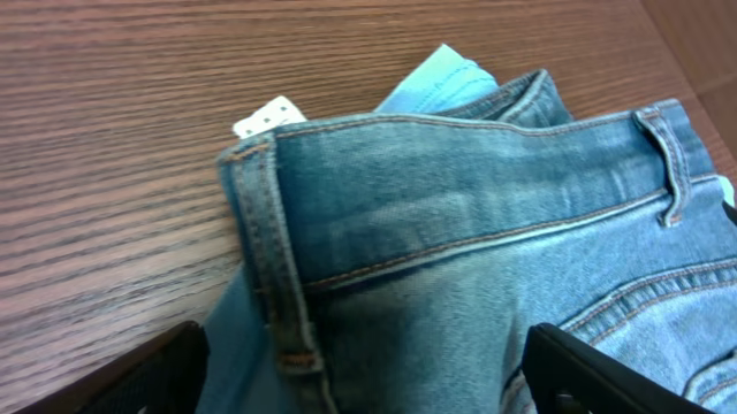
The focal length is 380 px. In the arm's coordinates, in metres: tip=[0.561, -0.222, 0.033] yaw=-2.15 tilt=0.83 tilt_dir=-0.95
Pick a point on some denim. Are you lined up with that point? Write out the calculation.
Denim: at (441, 230)
Spot straight below the gripper: (364, 342)
Offset right in the picture ≈ 0.010 m
Offset up in the picture ≈ 0.025 m
Picture right, in the arm's axes = (cos(yaw), sin(yaw)) = (cos(-2.15), sin(-2.15)) = (-0.547, -0.837)
Picture up, in the arm's axes = (-sin(yaw), cos(yaw)) = (0.837, -0.547)
Move = offset right × picture right + offset up × picture up = 0.010 × (-0.547, -0.837) + 0.025 × (0.837, -0.547) = (0.015, -0.022) m
Target = tip + move = (0.561, -0.222) + (0.015, -0.022) = (0.576, -0.244) m
Distance to move = √(0.015² + (-0.022)²) = 0.027 m
Lined up (within 0.02 m)? 0.027 ≥ 0.02, so no
